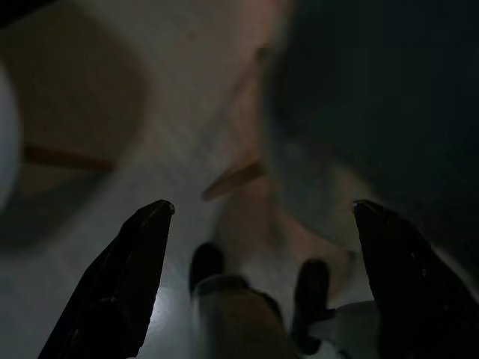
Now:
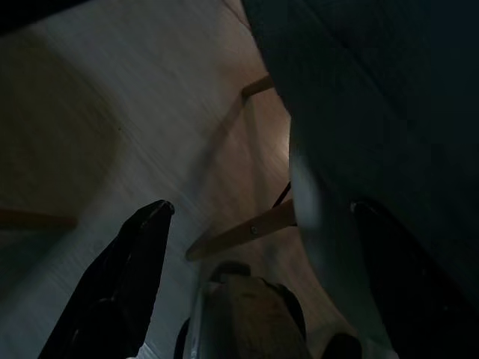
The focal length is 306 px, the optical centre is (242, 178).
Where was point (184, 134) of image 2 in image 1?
[202, 93]
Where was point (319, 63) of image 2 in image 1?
moved
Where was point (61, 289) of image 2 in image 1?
[105, 218]
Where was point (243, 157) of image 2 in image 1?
[254, 114]
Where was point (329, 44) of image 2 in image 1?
moved
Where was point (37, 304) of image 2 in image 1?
[88, 228]
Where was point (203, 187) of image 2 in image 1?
[218, 139]
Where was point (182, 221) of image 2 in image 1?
[200, 167]
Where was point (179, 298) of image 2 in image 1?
[196, 230]
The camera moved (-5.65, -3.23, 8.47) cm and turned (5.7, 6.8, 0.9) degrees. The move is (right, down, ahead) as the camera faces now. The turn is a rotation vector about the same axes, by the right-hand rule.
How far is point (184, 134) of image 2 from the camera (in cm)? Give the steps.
Match in image 1: (202, 93)
Lens distortion: small
Corrected for the turn = (202, 93) rotated by (-5.7, -6.8, -0.9) degrees = (165, 124)
Parallax in x = 165 − 184 = -19 px
Pixels from centre = 165 − 242 = -77 px
Depth = (focal length × move right − pixels from centre × move ahead) ÷ parallax = (306 × (-5.65) − (-77) × 8.47) ÷ (-19) = (-1728.9 − (-652.19)) ÷ (-19) = -1076.71 ÷ (-19) = 56.7 cm
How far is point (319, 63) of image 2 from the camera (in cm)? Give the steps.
Match in image 1: it moved, so can't triangulate
Depth by eye ≈ 9.7 cm
